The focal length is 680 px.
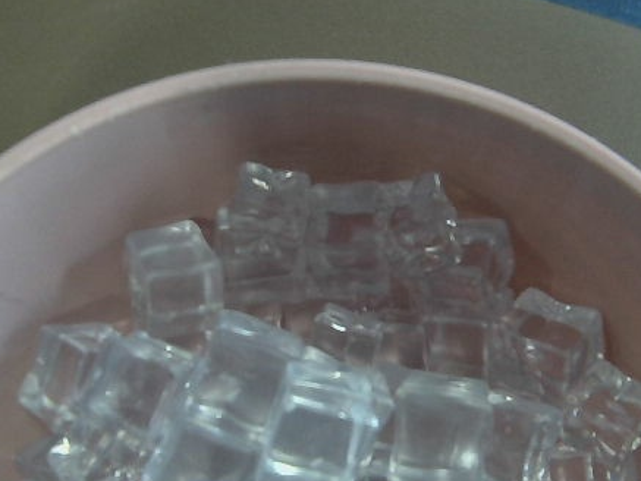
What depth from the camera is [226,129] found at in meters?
0.142

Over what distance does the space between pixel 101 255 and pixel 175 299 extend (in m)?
0.022

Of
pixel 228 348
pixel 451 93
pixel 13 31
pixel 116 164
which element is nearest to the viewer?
pixel 451 93

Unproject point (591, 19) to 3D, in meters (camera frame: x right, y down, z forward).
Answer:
(0.086, -0.070, 0.214)

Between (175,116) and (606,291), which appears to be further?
(606,291)

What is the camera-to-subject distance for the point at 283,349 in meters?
0.162

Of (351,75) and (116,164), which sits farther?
(116,164)

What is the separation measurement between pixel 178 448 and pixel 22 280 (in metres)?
0.054

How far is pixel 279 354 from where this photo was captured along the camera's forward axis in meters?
0.161

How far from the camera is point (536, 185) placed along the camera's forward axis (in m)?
0.144

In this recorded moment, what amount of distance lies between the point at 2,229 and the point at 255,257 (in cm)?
6.1

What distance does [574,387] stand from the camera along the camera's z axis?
173 mm

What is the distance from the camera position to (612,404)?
0.169m

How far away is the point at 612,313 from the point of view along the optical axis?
0.166 meters

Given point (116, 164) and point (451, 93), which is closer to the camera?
point (451, 93)

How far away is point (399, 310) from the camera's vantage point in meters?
0.183

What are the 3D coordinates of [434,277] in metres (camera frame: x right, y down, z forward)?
(0.030, 0.010, 0.178)

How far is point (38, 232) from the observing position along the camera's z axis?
149 millimetres

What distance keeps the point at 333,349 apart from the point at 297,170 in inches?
1.89

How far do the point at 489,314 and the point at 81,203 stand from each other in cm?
10.5

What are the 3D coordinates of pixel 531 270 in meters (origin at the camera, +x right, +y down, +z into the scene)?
(0.056, 0.008, 0.178)

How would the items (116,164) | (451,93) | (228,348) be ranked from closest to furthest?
1. (451,93)
2. (116,164)
3. (228,348)
